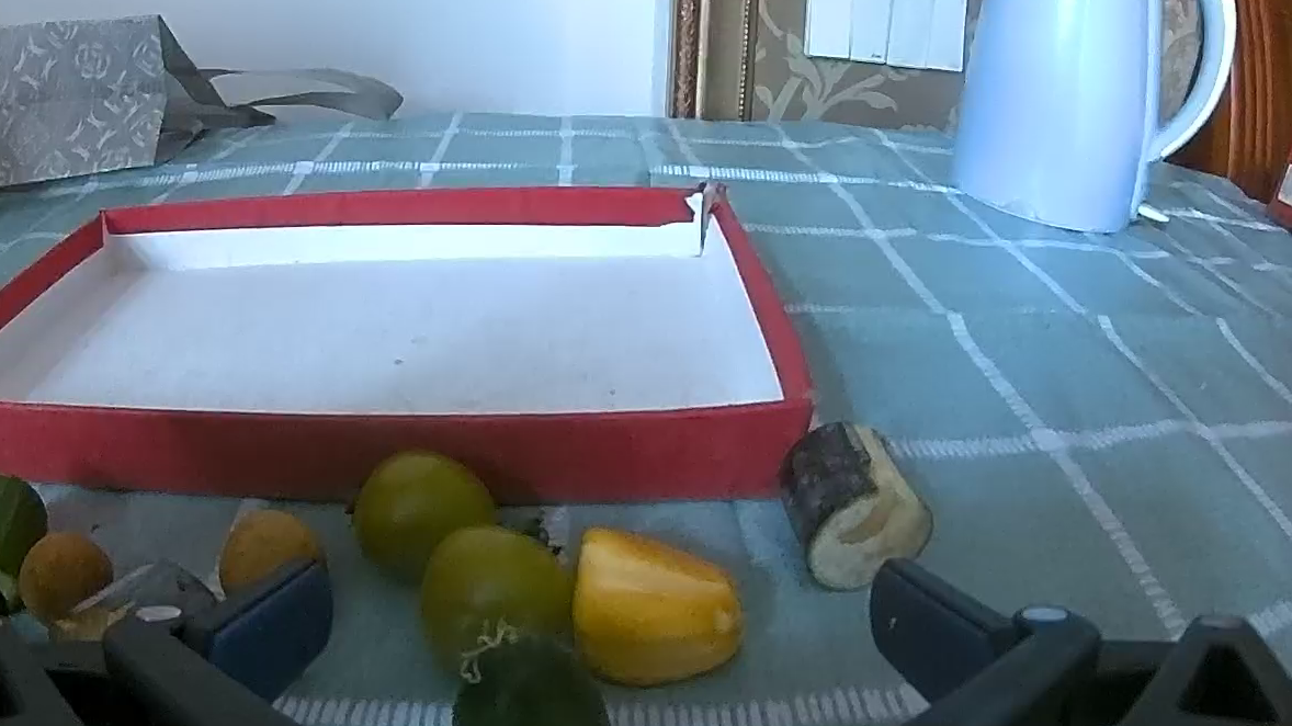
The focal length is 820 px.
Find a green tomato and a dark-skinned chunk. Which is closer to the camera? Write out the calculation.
Green tomato: at (493, 593), depth ≈ 16.8 cm
Dark-skinned chunk: at (857, 506), depth ≈ 19.3 cm
Comparison: 16.8 < 19.3
Closer: green tomato
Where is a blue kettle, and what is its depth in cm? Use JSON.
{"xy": [1076, 65], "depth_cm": 45.4}
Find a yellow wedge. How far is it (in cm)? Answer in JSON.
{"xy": [653, 601], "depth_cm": 17.3}
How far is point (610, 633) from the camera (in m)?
0.171
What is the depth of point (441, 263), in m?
0.375
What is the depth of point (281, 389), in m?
0.281
